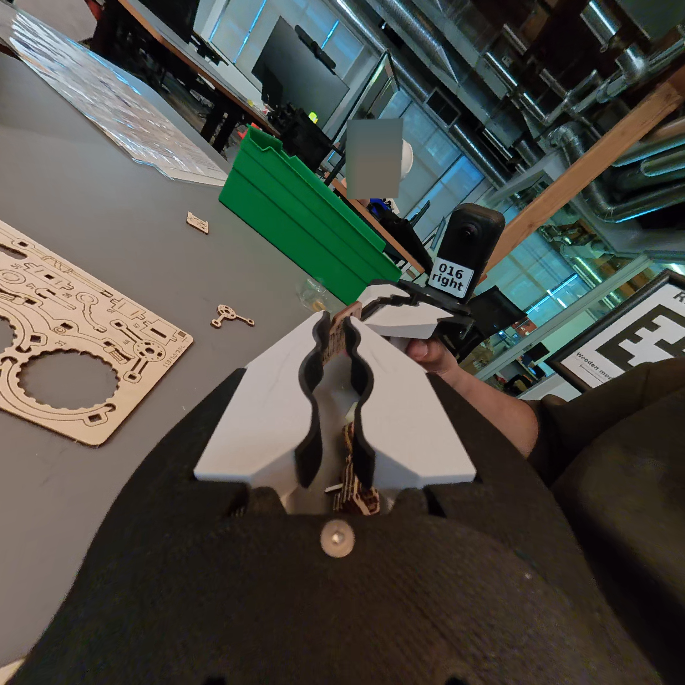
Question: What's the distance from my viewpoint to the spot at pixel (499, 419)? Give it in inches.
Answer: 14.0 in.

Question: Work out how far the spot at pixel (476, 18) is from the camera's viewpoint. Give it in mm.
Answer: 3370 mm.

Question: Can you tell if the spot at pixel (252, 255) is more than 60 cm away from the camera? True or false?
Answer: False.

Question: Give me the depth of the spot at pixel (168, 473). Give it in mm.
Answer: 64 mm.

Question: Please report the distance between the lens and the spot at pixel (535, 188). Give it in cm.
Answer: 433.8 cm.

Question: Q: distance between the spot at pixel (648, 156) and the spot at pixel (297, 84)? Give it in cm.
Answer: 515.3 cm.

